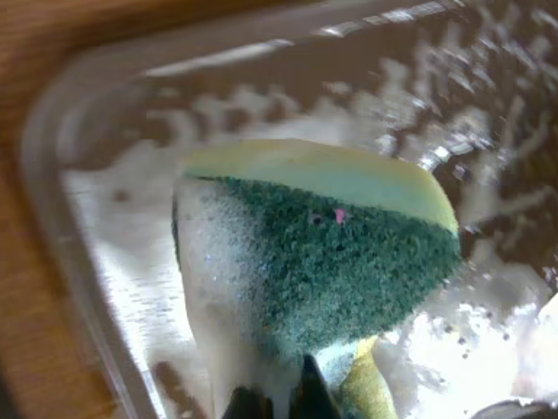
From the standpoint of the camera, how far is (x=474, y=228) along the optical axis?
0.265 meters

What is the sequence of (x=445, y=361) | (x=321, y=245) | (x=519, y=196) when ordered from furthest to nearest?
(x=445, y=361), (x=519, y=196), (x=321, y=245)

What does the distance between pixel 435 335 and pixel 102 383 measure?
0.628 ft

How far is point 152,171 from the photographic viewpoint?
22.0 cm

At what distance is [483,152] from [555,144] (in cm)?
4.6

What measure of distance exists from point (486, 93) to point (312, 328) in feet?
0.666

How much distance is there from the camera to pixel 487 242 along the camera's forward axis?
10.63 inches

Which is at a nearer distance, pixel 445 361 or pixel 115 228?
pixel 115 228

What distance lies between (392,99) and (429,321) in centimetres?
13.3

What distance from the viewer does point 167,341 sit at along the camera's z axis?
246 mm

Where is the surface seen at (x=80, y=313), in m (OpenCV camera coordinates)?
(-0.098, 0.052, 0.232)

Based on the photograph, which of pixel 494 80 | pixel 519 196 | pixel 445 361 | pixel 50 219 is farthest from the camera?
pixel 445 361

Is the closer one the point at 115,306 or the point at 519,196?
the point at 115,306

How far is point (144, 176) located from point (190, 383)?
0.117 m

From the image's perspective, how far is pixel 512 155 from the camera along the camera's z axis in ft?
0.844

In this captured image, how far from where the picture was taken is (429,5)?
8.87 inches

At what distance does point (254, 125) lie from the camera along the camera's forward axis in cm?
22.4

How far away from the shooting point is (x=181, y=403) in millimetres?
258

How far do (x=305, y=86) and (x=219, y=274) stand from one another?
0.503 ft

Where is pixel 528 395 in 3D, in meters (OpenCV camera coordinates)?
(0.169, 0.126, 0.312)

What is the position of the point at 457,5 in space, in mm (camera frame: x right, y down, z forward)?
(87, -100, 228)

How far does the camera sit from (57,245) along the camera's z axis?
0.720 ft

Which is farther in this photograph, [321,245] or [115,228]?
[115,228]
